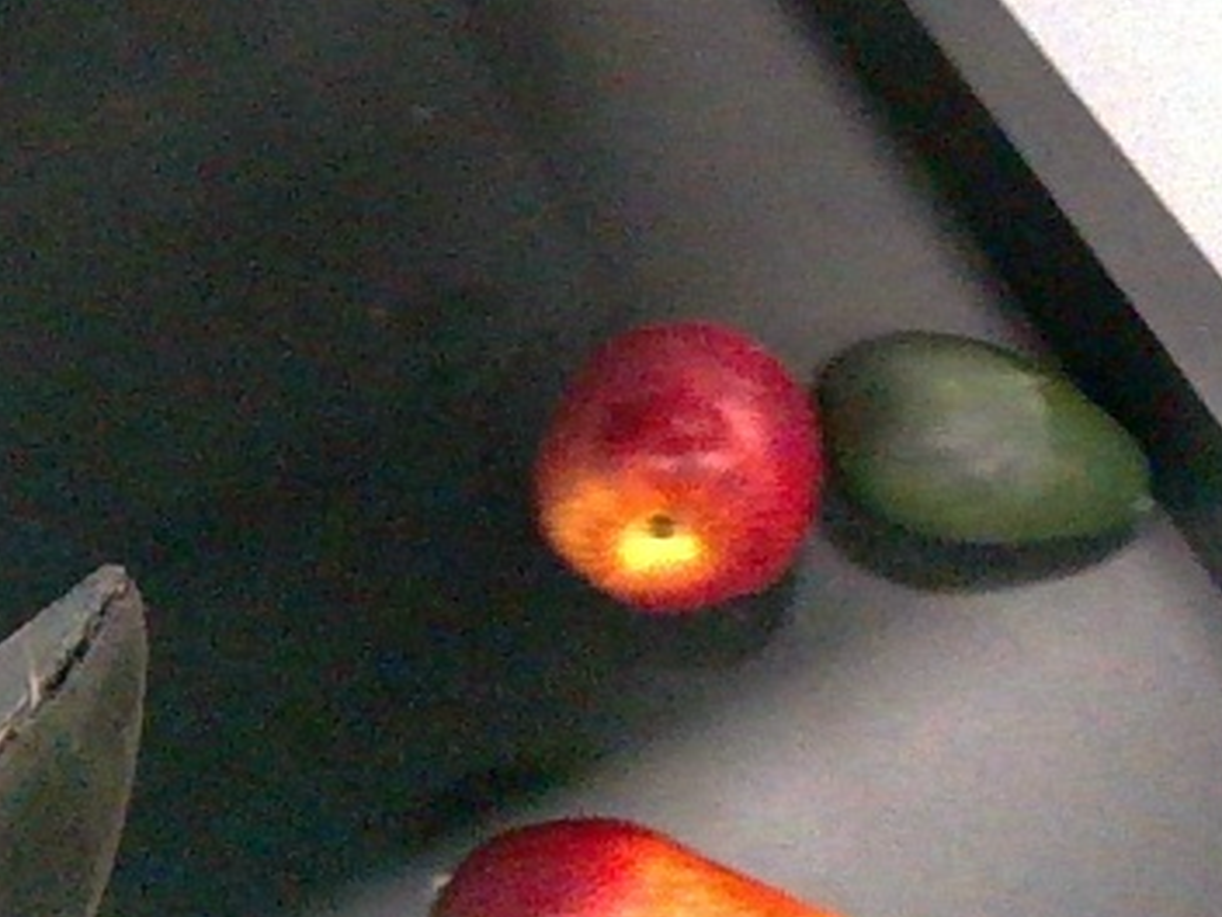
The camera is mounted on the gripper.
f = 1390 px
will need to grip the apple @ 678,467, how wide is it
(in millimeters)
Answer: 76 millimeters
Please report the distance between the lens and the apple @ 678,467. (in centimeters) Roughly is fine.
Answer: 36 centimeters
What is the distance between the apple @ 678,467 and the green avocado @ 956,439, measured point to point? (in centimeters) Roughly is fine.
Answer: 8 centimeters
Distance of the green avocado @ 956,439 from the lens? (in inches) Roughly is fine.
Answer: 15 inches
